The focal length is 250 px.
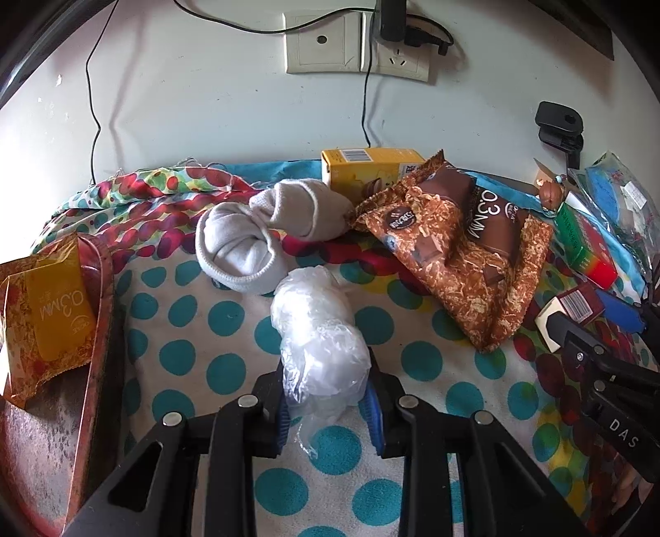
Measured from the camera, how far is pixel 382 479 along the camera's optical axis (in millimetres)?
88

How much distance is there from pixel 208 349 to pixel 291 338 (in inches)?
2.59

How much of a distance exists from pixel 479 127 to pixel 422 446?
38.3 cm

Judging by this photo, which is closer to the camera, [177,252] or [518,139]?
[177,252]

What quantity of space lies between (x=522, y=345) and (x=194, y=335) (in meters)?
0.209

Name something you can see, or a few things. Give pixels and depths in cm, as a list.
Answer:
- dotted cloth (185, 355): 12.8 cm
- brown snack bag (458, 252): 13.8 cm
- yellow box (371, 165): 17.8 cm
- crumpled plastic bag (317, 338): 9.2 cm

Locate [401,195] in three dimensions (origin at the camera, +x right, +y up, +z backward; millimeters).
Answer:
(57, 67, -175)

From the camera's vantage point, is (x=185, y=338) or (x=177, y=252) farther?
(x=177, y=252)

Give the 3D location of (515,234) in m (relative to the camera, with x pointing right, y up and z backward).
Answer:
(0.130, 0.035, -0.135)

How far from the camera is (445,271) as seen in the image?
131mm

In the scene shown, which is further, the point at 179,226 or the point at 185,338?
the point at 179,226

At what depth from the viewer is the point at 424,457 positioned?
0.050 meters

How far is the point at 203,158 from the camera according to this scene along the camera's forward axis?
0.930 feet

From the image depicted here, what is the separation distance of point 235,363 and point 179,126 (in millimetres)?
309

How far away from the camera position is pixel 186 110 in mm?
227

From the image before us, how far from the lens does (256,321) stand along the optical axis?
0.474 feet

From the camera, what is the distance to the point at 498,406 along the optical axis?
0.345 feet

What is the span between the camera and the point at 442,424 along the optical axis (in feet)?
0.203
